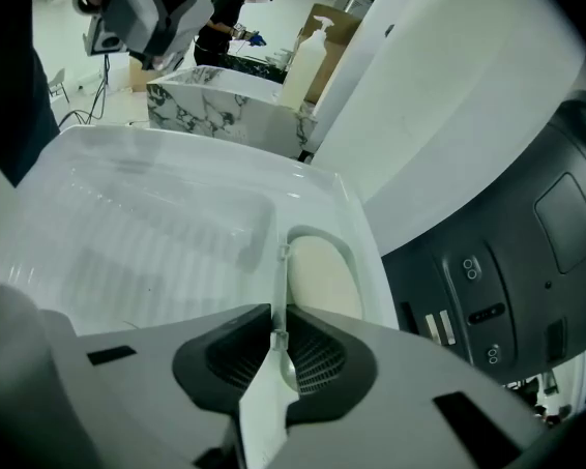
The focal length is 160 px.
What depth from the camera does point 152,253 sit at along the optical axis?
5.00 inches

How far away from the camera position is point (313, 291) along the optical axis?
11.9 cm

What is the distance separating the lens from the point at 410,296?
37.0cm

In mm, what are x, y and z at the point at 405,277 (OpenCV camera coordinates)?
(318, 124, 388)

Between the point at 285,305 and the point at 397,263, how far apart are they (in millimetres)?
433

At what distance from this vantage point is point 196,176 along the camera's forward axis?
0.483 feet

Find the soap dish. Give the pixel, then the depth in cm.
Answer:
(318, 273), 12.7 cm

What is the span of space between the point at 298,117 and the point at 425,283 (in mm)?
544

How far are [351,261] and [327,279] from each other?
0.154 ft

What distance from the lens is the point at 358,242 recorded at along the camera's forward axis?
17.2 centimetres

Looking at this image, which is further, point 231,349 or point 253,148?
point 253,148

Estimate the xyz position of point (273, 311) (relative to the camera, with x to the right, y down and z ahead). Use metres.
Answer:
(-0.014, 0.056, 0.108)

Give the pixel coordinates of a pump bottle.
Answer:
(303, 63)

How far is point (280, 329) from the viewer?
4.02 inches

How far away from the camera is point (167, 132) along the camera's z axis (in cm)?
14.0

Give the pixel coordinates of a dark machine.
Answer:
[500,234]

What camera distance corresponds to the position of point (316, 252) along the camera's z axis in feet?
0.46

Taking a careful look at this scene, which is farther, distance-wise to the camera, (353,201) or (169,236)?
(353,201)

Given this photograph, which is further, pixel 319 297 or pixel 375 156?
pixel 375 156

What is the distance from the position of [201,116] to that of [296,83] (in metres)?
0.27
